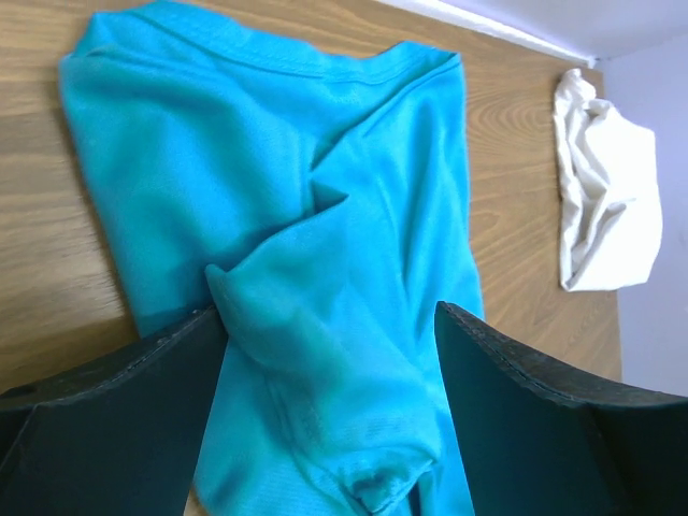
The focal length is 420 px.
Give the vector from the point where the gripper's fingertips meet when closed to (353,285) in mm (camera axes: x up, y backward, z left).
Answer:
(7, -37, -9)

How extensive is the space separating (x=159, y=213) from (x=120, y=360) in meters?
0.058

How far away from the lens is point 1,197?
0.374ft

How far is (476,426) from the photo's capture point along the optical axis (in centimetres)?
10.3

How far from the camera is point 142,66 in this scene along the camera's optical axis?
12.8 centimetres

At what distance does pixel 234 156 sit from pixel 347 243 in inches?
2.42

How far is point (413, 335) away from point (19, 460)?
17.6 centimetres

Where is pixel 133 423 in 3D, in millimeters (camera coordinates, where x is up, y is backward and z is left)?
(-32, -84, 43)

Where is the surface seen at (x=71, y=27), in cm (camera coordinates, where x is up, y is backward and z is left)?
(7.2, -12.6, 8.3)

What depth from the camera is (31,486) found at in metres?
0.060

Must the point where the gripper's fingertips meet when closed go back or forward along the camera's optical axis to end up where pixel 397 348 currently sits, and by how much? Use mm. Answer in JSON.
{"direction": "forward", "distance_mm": 50}

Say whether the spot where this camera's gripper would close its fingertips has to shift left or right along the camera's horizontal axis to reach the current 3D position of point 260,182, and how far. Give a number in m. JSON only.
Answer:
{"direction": "left", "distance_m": 0.026}

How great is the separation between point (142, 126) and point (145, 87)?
0.46 inches

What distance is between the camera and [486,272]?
31.4cm

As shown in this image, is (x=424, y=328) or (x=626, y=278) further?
(x=626, y=278)

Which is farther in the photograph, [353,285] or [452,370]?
[353,285]

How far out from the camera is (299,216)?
0.548 feet

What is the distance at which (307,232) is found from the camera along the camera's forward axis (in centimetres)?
16.4

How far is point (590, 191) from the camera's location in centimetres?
41.6

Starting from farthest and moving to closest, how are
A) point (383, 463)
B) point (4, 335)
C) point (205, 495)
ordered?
point (383, 463)
point (205, 495)
point (4, 335)

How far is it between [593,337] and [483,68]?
1.253 ft

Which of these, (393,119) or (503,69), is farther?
(503,69)

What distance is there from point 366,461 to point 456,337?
0.295ft

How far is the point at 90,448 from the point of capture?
70 millimetres

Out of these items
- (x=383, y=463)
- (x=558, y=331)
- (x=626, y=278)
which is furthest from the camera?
(x=626, y=278)

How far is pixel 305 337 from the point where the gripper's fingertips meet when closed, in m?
0.015

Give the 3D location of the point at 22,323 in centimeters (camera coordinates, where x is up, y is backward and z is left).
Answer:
(-1.7, -11.7, 9.2)
